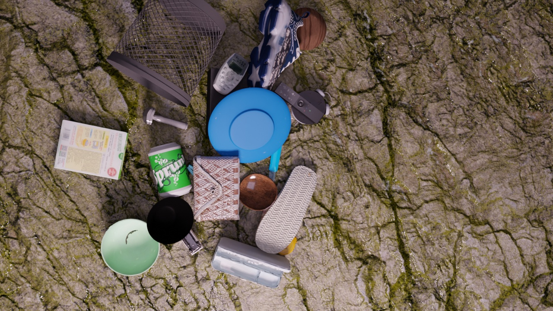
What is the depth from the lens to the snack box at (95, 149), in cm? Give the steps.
Edges: (57, 144), (124, 156)
Actual span parallel to the image plane ≈ 18.2 cm
Span in pixels = √((124 - 57)² + (156 - 144)²) = 68 px
Focal length ≈ 400 px
Depth = focal length · actual span / span in pixels = 400 · 18.2 / 68 = 107.1 cm
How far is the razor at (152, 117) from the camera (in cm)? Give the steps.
Edges: (145, 110), (187, 129)
Actual span parallel to the image plane ≈ 12.4 cm
Span in pixels = √((187 - 145)² + (129 - 110)²) = 46 px
Depth = focal length · actual span / span in pixels = 400 · 12.4 / 46 = 107.8 cm
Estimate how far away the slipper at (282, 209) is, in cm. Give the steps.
Edges: (313, 171), (263, 251)
Actual span parallel to the image plane ≈ 26.6 cm
Span in pixels = √((313 - 263)² + (251 - 171)²) = 94 px
Depth = focal length · actual span / span in pixels = 400 · 26.6 / 94 = 113.2 cm
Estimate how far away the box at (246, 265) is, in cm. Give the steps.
Edges: (216, 246), (290, 271)
Actual span parallel to the image plane ≈ 21.4 cm
Span in pixels = √((290 - 216)² + (271 - 246)²) = 78 px
Depth = focal length · actual span / span in pixels = 400 · 21.4 / 78 = 109.7 cm
